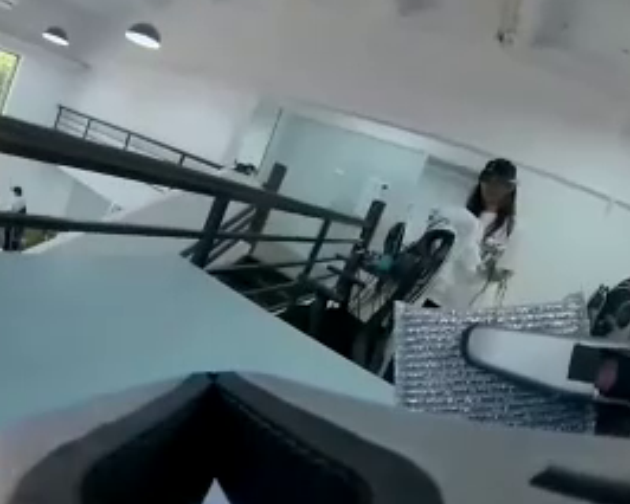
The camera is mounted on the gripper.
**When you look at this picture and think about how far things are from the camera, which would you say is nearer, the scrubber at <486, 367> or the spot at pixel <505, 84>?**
The scrubber at <486, 367> sits closer.

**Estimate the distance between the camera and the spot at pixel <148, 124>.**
The depth is 17.4 feet.

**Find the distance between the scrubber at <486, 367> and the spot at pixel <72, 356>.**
Just about 1.7 feet.

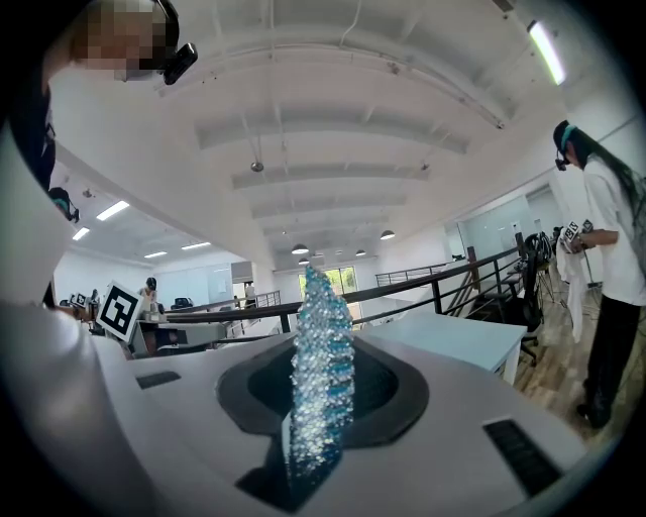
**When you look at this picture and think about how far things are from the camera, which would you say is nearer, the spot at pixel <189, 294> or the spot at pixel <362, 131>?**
The spot at pixel <362, 131> sits closer.

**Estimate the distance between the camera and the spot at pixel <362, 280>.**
The depth is 24.0 feet.

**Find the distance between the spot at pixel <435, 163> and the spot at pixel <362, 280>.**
Just about 18.6 feet.

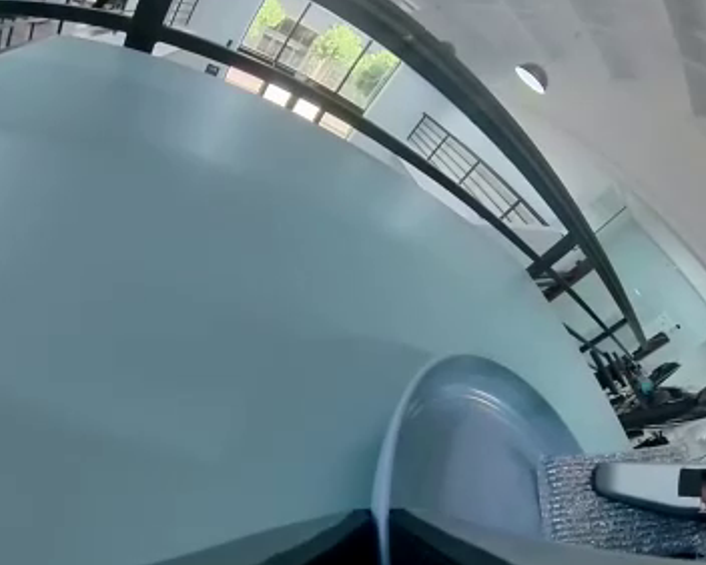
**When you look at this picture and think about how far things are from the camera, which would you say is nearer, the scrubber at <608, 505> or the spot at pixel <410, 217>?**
The scrubber at <608, 505> sits closer.

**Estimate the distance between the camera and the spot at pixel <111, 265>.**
The depth is 0.4 feet.

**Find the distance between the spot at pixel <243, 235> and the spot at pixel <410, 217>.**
Just about 1.0 feet.

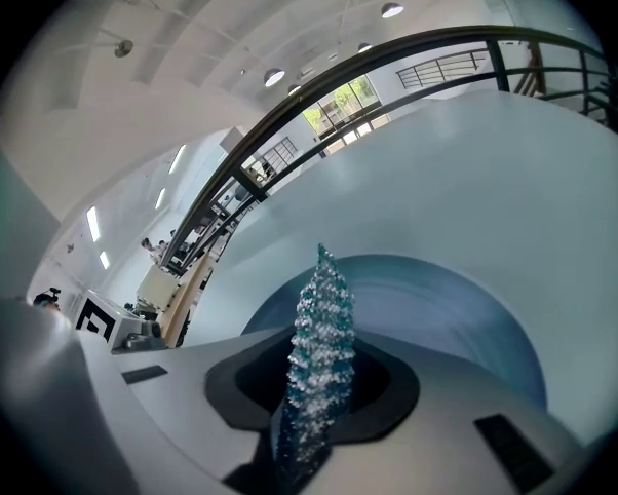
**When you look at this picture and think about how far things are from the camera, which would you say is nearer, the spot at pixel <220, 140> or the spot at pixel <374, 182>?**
The spot at pixel <374, 182> sits closer.

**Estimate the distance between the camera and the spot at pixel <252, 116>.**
The depth is 13.4 feet.

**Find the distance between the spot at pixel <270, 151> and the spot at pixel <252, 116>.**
Just about 4.5 feet.

